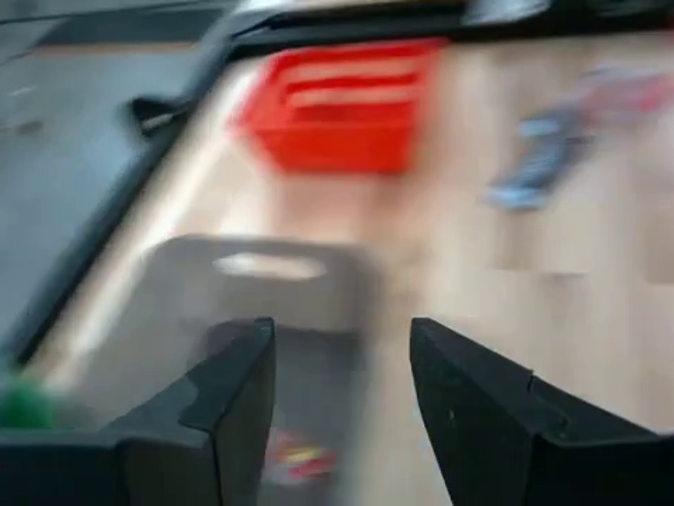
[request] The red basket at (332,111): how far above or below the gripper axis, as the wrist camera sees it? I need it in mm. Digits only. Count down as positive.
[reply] -38
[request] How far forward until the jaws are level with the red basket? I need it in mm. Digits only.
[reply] 358
